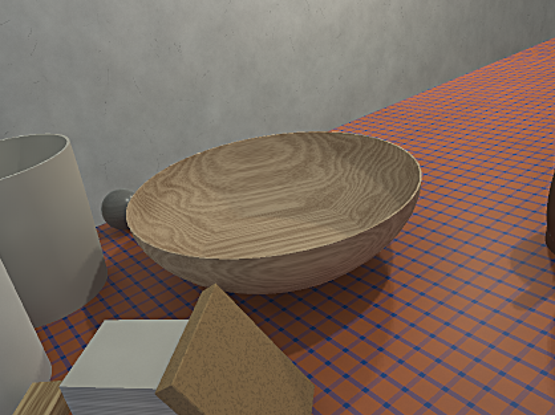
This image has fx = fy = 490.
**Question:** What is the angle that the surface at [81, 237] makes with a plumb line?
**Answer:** 3 deg

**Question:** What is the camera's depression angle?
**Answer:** 26 deg

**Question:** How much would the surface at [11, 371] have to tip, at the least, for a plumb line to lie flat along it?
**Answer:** 0 deg

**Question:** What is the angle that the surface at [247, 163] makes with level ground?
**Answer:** 61 deg

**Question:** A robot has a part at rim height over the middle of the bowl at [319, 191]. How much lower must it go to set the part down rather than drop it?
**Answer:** 6 cm

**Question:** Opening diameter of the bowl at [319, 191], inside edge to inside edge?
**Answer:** 21 cm

